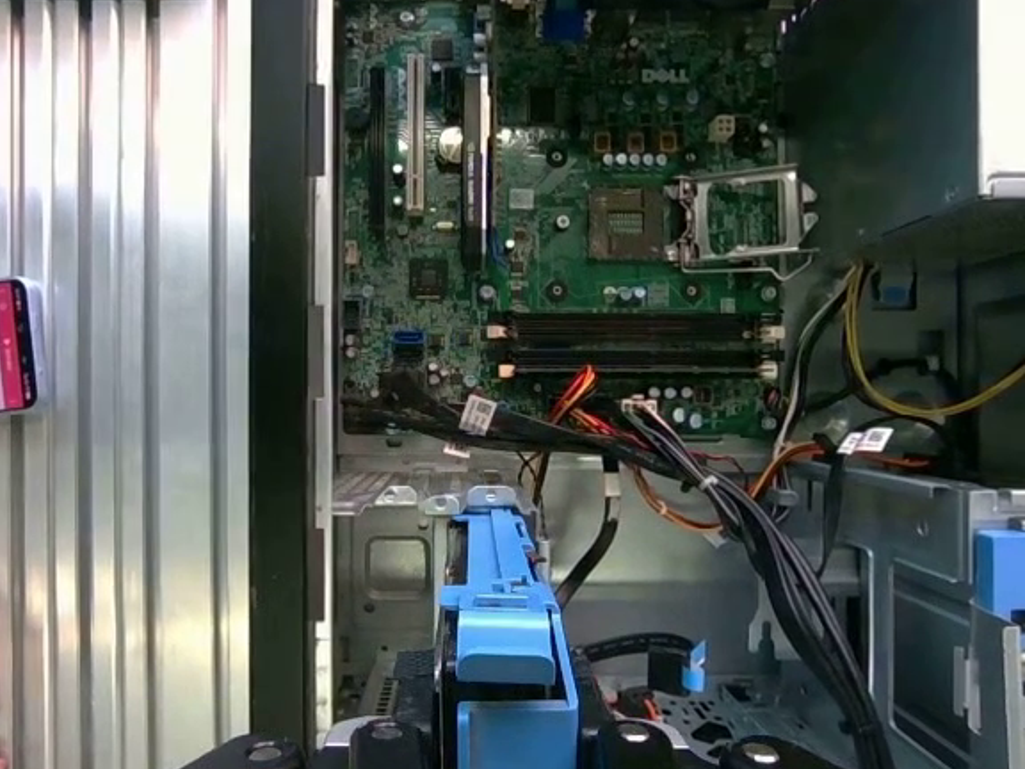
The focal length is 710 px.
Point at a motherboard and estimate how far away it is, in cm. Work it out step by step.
Position in the image: (524, 168)
Opposite edges: (555, 395), (566, 39)
Span in pixels = √((566 - 555)² + (395 - 39)²) = 356 px
Physical span ≈ 19.9 cm
Distance from the camera = focal length × physical span / span in pixels = 710 × 19.9 / 356 = 39.7 cm
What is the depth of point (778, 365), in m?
0.39
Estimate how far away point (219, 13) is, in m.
0.41
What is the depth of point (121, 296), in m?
0.41
